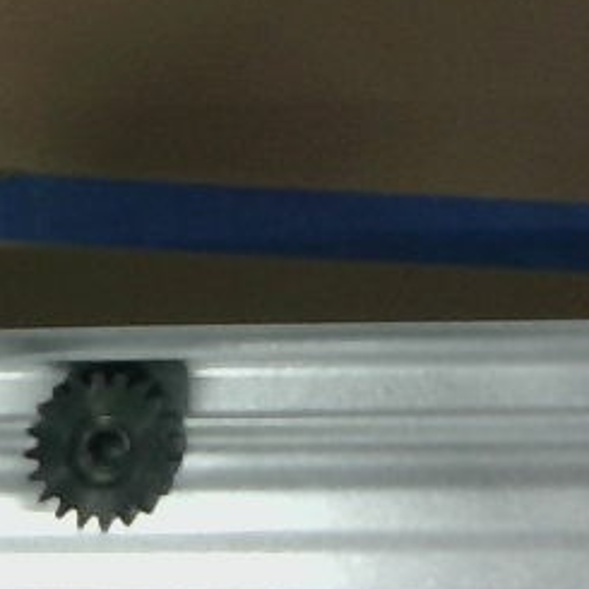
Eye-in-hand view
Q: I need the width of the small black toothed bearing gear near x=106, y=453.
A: 2.0 centimetres
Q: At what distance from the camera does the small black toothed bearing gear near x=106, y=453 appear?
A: 15.7 centimetres
